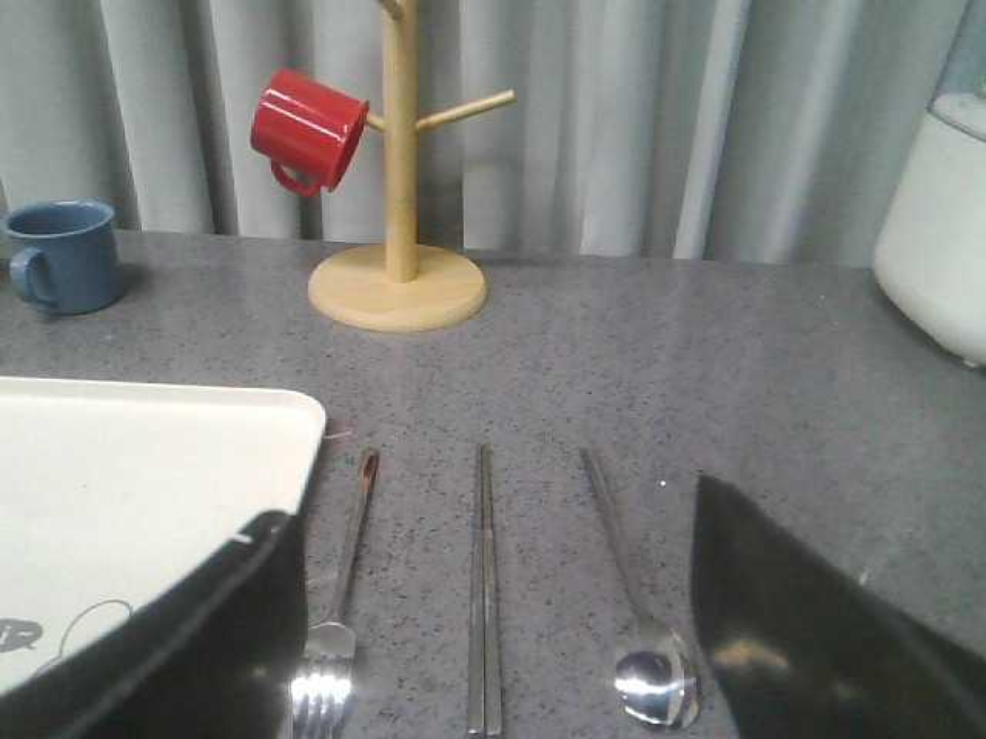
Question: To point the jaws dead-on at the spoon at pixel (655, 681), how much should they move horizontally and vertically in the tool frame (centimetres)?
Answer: 6.9 to the right / 18.1 down

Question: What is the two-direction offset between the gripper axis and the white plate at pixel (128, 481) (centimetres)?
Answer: 20.2 to the left / 14.3 down

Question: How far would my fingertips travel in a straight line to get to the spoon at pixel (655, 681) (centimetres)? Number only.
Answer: 25.4

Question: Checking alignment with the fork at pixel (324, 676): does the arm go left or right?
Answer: left

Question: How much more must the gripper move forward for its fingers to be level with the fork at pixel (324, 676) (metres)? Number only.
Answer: 0.158

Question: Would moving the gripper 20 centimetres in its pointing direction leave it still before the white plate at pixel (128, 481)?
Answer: yes

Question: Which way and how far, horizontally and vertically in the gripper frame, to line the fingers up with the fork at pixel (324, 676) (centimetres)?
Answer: 7.4 to the left / 17.4 down

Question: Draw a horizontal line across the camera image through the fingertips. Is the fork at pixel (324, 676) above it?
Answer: no

